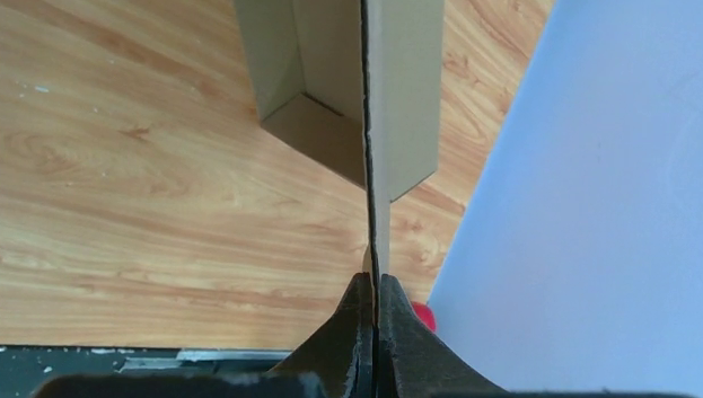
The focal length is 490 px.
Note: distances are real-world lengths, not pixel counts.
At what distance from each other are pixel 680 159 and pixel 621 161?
7.7 centimetres

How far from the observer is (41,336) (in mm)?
431

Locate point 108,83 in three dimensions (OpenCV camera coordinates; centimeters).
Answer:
(-19.5, -9.2, 40.8)

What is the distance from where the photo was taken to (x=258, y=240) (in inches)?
21.47

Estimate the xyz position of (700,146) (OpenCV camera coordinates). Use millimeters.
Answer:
(466, -71, 625)

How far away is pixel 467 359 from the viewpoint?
78.4cm

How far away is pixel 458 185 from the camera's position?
74.7cm

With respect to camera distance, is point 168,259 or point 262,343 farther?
point 262,343

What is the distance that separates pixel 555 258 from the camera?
0.72 meters

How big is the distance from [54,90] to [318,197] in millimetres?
282

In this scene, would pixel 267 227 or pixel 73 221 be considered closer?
pixel 73 221

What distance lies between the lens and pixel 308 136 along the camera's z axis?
0.47 meters

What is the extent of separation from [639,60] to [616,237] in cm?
26.9

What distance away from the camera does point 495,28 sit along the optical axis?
690mm

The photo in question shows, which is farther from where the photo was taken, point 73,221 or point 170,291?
point 170,291

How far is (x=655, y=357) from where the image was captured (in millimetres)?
599

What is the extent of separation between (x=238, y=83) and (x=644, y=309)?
580 millimetres

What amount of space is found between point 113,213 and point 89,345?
0.13 meters

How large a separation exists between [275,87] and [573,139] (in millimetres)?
499

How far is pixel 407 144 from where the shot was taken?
37.9cm

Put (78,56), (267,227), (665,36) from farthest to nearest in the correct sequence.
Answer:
(665,36)
(267,227)
(78,56)

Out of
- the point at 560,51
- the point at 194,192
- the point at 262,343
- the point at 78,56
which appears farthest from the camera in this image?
the point at 560,51

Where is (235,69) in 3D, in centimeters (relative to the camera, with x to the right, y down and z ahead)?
(-10.8, -12.1, 47.1)
